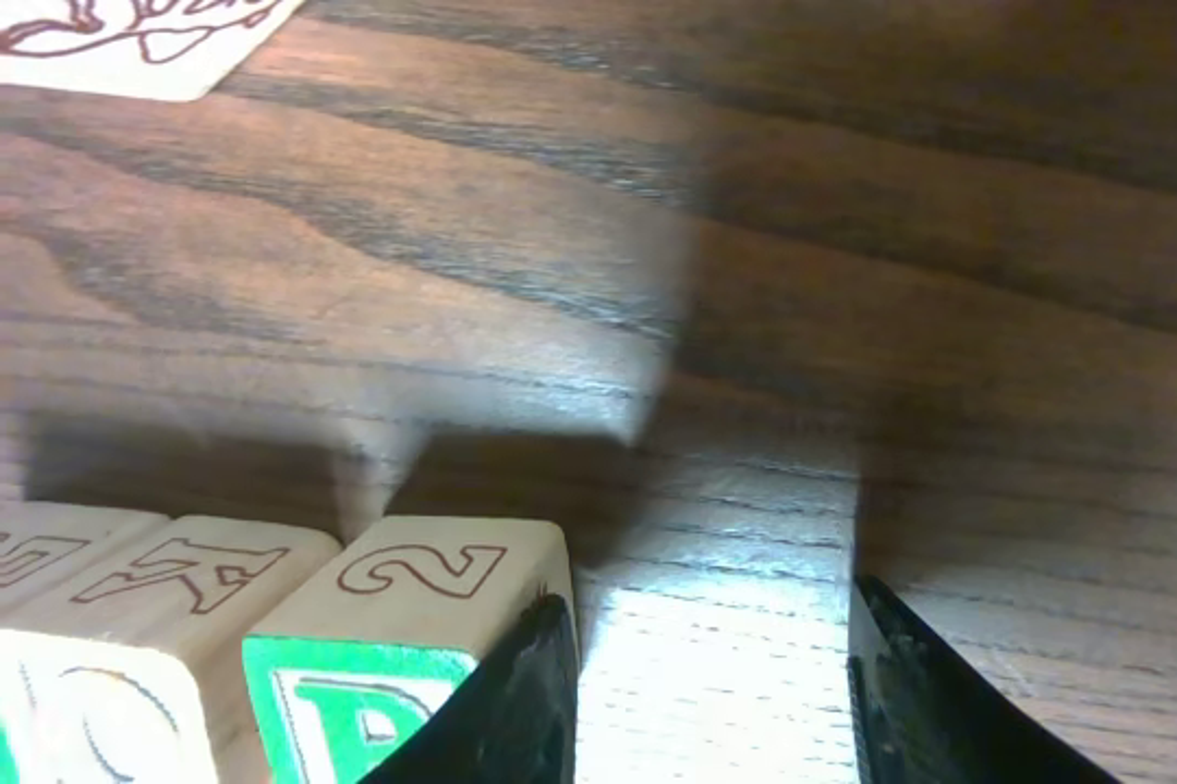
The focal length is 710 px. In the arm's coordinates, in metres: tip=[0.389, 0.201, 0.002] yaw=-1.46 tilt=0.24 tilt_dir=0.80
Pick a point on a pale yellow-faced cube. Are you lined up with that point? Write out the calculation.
Pale yellow-faced cube: pixel (120, 684)
Going straight down, the gripper lands at: (698, 606)
Error right in the picture ≈ -0.066 m
Error up in the picture ≈ -0.001 m
Picture right, in the arm's axes = (cos(yaw), sin(yaw)) = (cos(-1.46), sin(-1.46)) = (0.111, -0.994)
Picture up, in the arm's axes = (-sin(yaw), cos(yaw)) = (0.994, 0.111)
Move = error right × picture right + error up × picture up = -0.066 × (0.111, -0.994) + (-0.001) × (0.994, 0.111) = (-0.008, 0.065) m
New position = tip + move = (0.389, 0.201) + (-0.008, 0.065) = (0.381, 0.266) m
Distance to move = √((-0.008)² + 0.065²) = 0.065 m
Lined up (within 0.02 m)? 0.065 ≥ 0.02, so no
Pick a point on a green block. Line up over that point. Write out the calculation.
Green block: pixel (349, 695)
Going straight down, the gripper lands at: (698, 606)
Error right in the picture ≈ -0.037 m
Error up in the picture ≈ 0.000 m
Picture right, in the arm's axes = (cos(yaw), sin(yaw)) = (cos(-1.46), sin(-1.46)) = (0.111, -0.994)
Picture up, in the arm's axes = (-sin(yaw), cos(yaw)) = (0.994, 0.111)
Move = error right × picture right + error up × picture up = -0.037 × (0.111, -0.994) + 0.000 × (0.994, 0.111) = (-0.004, 0.037) m
New position = tip + move = (0.389, 0.201) + (-0.004, 0.037) = (0.385, 0.238) m
Distance to move = √((-0.004)² + 0.037²) = 0.037 m
Lined up already (within 0.02 m)? 0.037 ≥ 0.02, so no
